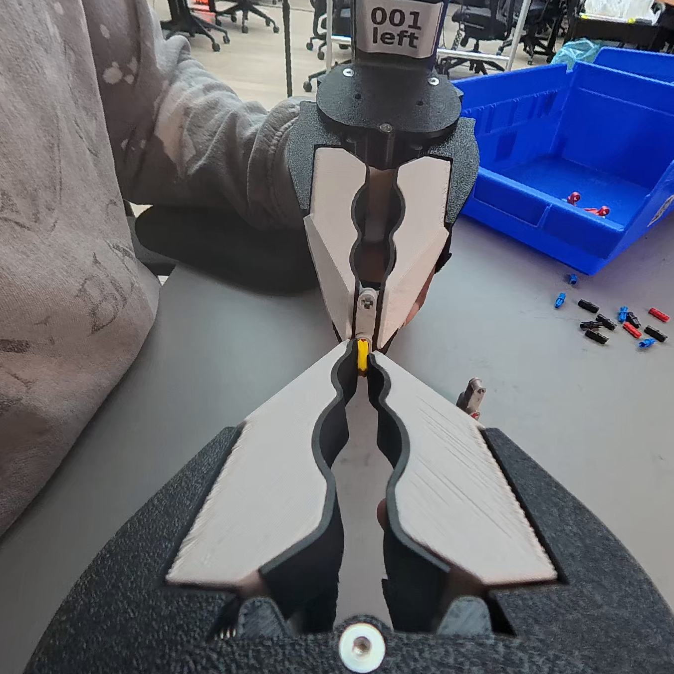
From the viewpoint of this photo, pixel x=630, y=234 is 339 millimeters away.
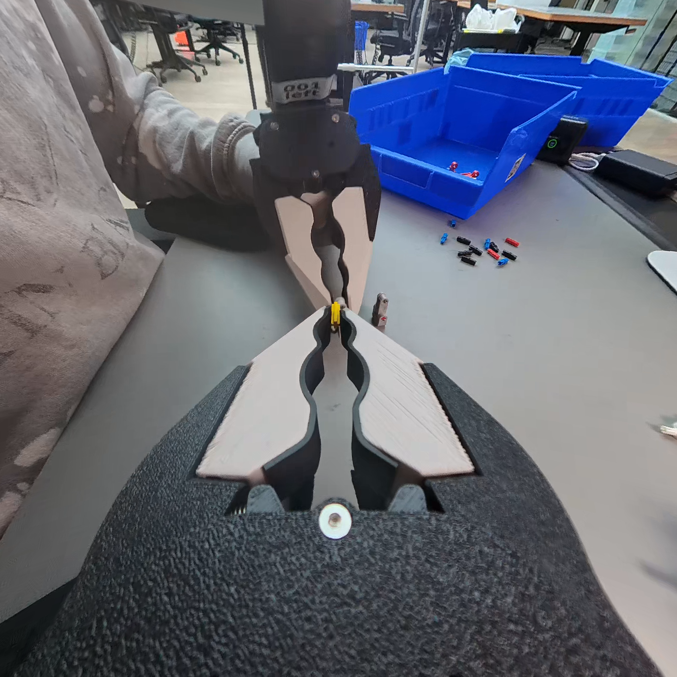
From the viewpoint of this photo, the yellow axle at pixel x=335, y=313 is 138 millimeters away.
